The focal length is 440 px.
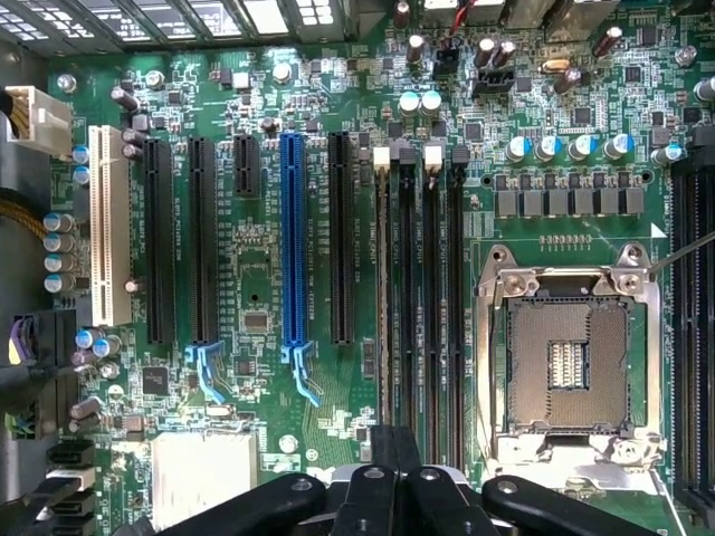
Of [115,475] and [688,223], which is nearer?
[688,223]

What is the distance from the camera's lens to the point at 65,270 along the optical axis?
0.655 feet

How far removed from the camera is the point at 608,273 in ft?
0.60

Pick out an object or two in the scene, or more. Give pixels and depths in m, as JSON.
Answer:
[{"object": "processor socket", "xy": [564, 363], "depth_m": 0.187}]

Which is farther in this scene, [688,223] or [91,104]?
[91,104]

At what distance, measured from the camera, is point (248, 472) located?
0.19 m

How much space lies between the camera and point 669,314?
0.18 meters

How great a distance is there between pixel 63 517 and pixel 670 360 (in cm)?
27.6

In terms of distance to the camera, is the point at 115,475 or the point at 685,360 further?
the point at 115,475

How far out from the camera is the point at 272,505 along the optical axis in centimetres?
8.4

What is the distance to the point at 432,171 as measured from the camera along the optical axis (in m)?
0.18

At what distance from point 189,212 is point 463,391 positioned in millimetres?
143

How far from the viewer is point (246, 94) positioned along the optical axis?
19.7 centimetres

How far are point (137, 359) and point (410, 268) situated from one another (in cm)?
13.1

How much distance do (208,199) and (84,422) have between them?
0.12 meters

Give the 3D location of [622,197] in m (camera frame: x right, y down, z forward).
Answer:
(0.111, -0.032, 0.181)

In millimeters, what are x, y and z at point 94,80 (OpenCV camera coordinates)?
(-121, -89, 200)

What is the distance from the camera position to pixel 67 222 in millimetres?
199
